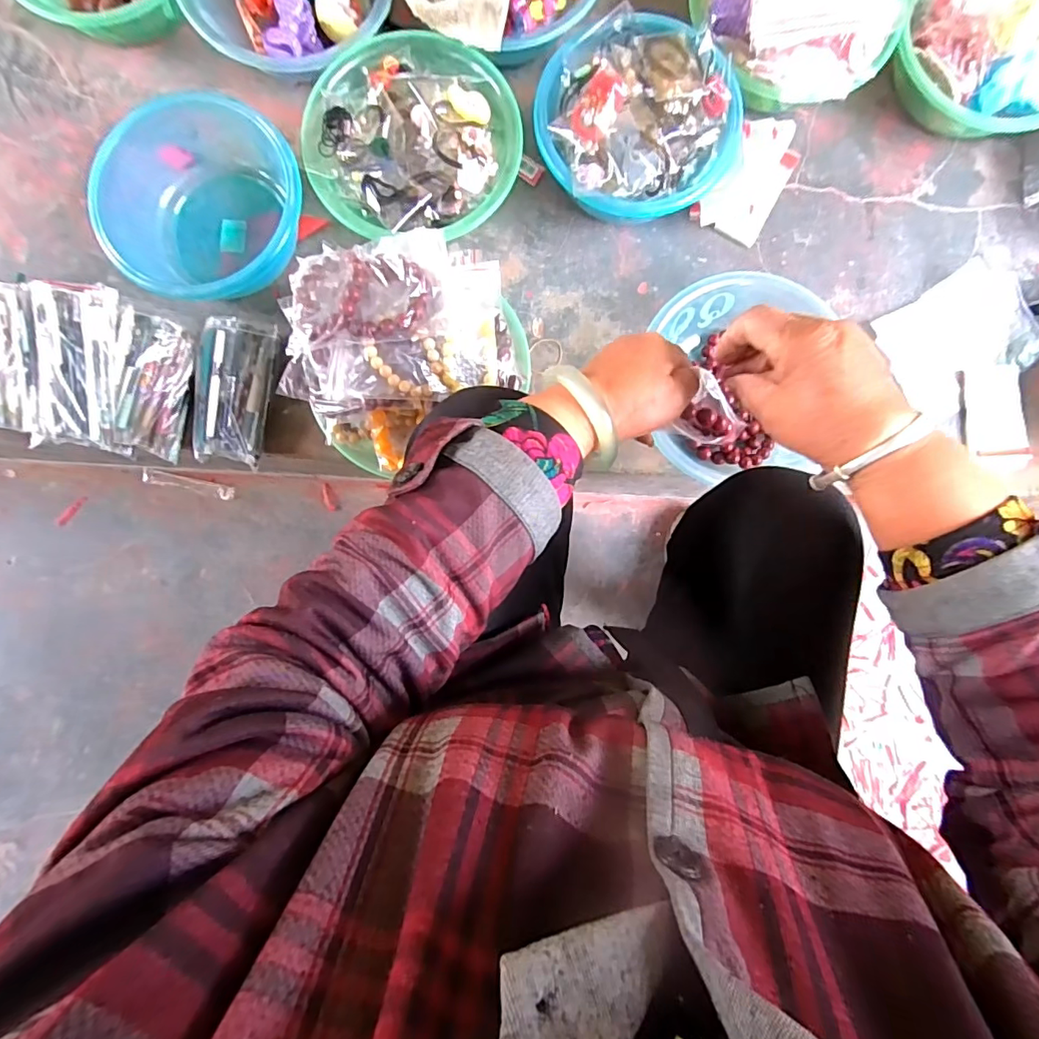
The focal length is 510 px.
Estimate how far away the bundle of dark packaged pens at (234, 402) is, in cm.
58.7
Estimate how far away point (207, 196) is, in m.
0.536
